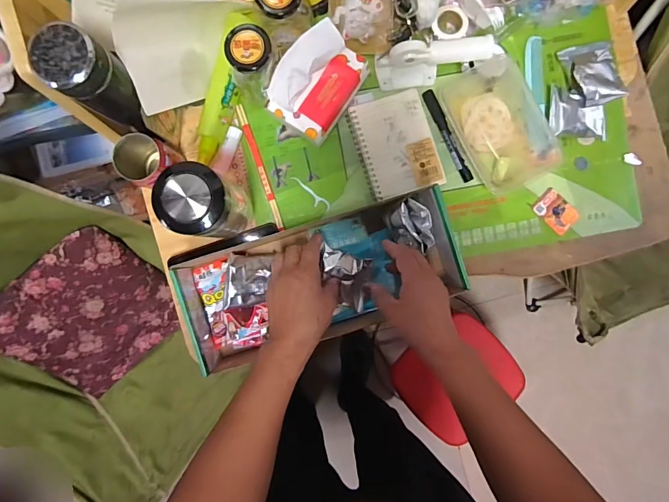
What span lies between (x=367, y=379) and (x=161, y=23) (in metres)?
1.130

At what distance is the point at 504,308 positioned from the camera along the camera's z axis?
4.459 feet

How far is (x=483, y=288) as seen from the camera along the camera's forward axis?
4.459 feet

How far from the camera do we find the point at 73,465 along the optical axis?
40.63 inches

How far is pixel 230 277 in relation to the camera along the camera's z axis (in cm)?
53.3

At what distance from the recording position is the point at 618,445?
137.4 centimetres

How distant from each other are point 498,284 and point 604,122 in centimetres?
84.7

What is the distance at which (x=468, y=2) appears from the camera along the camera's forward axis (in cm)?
58.0

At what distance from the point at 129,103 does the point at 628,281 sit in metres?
1.183

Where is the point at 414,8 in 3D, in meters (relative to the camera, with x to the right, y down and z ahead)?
(0.099, -0.300, 0.507)

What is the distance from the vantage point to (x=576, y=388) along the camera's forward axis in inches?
53.49

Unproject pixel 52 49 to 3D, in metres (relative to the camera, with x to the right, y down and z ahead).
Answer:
(-0.270, -0.193, 0.392)

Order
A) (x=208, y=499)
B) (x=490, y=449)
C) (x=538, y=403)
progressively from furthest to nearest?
(x=538, y=403) > (x=490, y=449) > (x=208, y=499)

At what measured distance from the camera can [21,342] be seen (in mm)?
907

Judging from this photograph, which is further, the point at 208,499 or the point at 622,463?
the point at 622,463

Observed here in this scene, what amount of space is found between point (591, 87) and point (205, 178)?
52.6 cm

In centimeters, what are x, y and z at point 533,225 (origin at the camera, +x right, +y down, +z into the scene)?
(28.8, -3.6, 59.3)

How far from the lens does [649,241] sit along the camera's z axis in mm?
608

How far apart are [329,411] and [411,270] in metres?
0.993

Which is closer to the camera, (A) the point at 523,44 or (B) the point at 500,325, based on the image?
(A) the point at 523,44

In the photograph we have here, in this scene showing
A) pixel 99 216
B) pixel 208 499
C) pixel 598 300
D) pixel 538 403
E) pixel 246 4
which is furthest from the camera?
pixel 538 403

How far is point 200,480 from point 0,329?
0.796 meters

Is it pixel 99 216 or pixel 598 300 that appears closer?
pixel 99 216
